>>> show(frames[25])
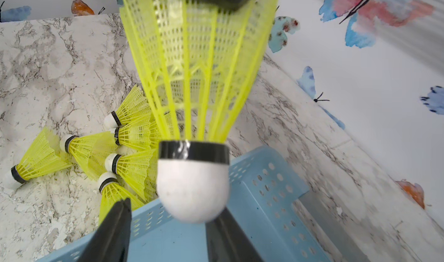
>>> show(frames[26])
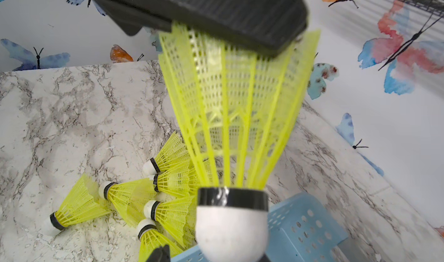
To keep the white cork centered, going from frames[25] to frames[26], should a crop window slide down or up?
Down
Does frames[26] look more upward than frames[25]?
Yes
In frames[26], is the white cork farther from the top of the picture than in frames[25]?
Yes
